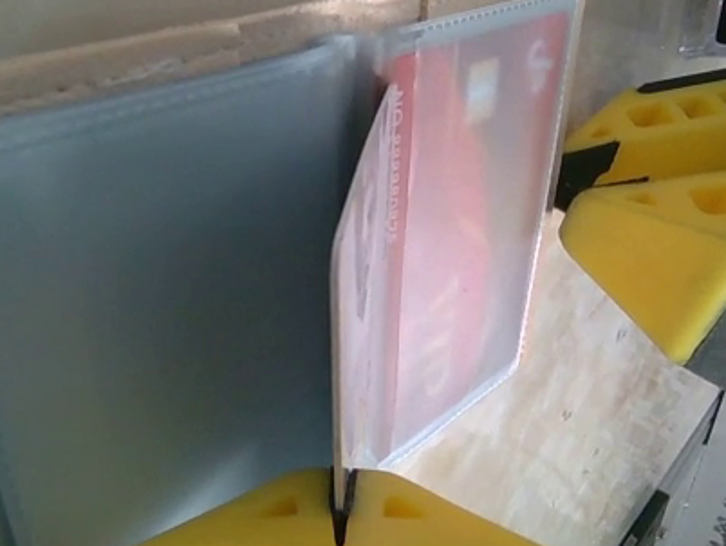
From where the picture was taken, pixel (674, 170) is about 180mm away.
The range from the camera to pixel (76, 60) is 74mm.
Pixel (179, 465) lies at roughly 102mm from the camera.
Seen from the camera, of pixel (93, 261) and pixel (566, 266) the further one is pixel (566, 266).
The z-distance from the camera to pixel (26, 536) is 85mm.
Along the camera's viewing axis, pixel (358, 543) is 72mm out.
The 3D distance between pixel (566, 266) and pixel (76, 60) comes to 178mm.
